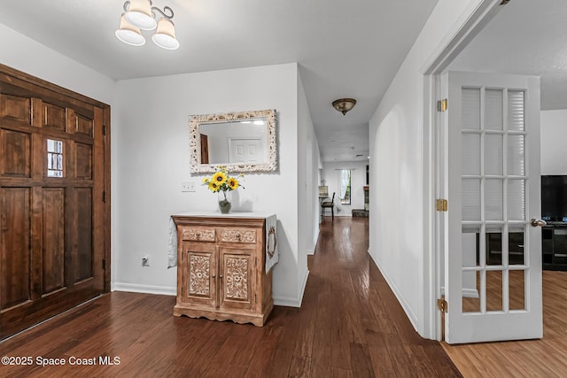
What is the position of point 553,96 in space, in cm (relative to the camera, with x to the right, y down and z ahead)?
(355, -122, 322)

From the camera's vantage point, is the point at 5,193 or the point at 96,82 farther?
the point at 96,82

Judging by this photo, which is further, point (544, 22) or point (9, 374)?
point (544, 22)

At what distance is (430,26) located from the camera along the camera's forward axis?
1.77 meters

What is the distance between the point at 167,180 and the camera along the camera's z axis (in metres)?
2.70

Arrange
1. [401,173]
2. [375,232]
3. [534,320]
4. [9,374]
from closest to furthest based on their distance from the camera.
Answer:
1. [9,374]
2. [534,320]
3. [401,173]
4. [375,232]

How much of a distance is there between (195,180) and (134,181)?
0.77 metres

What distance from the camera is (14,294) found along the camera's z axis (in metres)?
1.97

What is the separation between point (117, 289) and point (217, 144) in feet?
6.68

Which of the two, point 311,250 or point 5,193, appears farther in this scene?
point 311,250

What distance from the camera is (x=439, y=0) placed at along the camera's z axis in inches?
63.2

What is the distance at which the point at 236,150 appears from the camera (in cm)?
250

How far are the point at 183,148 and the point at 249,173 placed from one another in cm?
80

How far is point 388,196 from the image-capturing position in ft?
10.4

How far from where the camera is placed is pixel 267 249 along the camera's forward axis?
2.12 m

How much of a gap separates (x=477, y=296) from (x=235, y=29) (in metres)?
3.21

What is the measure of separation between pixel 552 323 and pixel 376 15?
2874 mm

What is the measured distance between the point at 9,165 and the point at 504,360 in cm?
388

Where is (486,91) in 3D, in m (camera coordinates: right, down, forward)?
(1.54, -0.74, 1.85)

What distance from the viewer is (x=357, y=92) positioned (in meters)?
3.20

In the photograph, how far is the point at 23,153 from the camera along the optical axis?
2.03 metres

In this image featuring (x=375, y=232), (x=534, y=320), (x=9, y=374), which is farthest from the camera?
(x=375, y=232)

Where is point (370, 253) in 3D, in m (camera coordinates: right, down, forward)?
(1.54, 1.14, 4.33)
